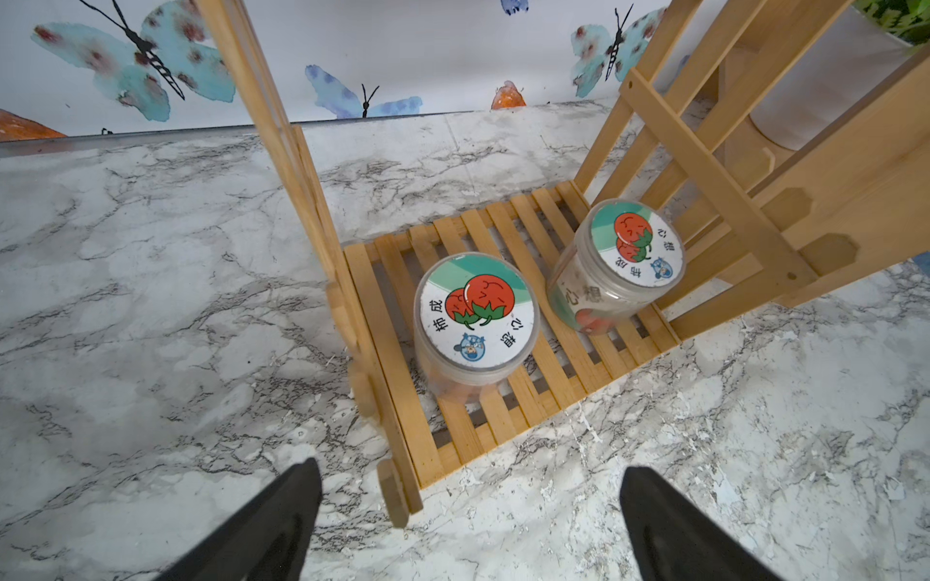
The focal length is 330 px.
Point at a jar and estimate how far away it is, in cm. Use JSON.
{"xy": [621, 263], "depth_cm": 24.1}
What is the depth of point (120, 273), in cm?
28.9
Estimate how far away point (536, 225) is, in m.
0.359
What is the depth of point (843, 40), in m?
0.309
